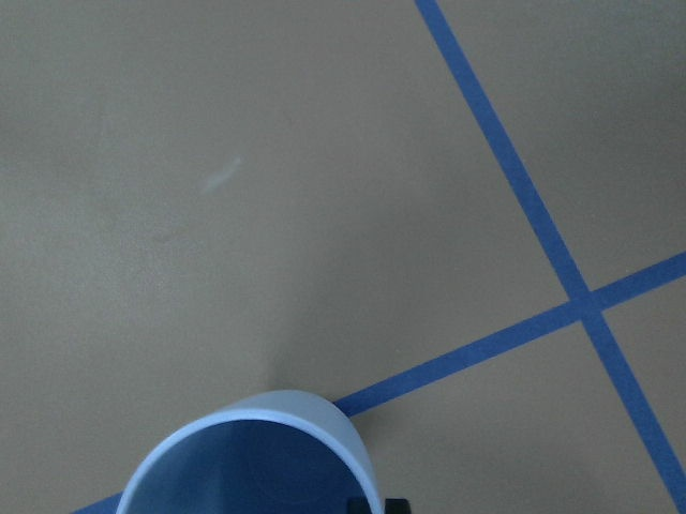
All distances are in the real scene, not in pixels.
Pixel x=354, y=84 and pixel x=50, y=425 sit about 25.5 cm from each other.
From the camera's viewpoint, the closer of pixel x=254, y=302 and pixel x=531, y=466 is pixel x=531, y=466.
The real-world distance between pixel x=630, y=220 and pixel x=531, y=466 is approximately 12.6 cm.
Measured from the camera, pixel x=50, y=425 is 28.0 cm away.
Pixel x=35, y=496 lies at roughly 27.7 cm from the camera.
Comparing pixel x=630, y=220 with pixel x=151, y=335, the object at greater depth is pixel x=151, y=335.
